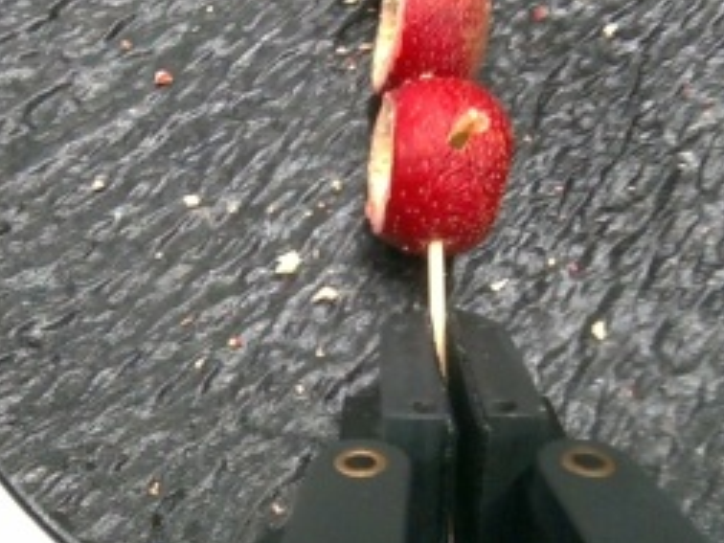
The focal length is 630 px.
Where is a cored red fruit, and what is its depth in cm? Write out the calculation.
Pixel: (443, 133)
Opposite edges: (434, 238), (445, 78)
Size in pixels = sqrt((445 - 434)**2 + (238 - 78)**2) = 160 px
Physical size ~ 2.4 cm
Depth = focal length * physical size / size in pixels = 630 * 2.4 / 160 = 9.4 cm
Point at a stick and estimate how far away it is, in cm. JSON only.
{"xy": [438, 303], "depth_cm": 10.0}
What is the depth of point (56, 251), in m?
0.11
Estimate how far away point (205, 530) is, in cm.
9.6
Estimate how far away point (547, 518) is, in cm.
6.7
